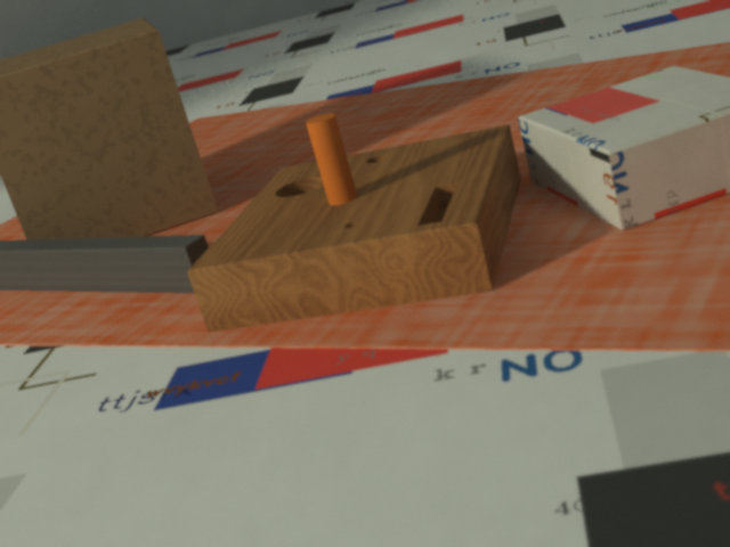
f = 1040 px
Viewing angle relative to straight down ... 69°
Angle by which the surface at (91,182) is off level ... 90°
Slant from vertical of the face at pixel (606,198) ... 0°
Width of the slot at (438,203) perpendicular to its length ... 0.7 centimetres
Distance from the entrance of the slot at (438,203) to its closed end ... 0.7 centimetres
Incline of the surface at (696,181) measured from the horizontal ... 90°
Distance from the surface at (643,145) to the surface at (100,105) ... 21.1 centimetres
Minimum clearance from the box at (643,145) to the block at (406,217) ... 0.4 centimetres
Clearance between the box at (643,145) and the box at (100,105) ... 13.4 centimetres
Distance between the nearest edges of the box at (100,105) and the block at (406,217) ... 4.8 centimetres
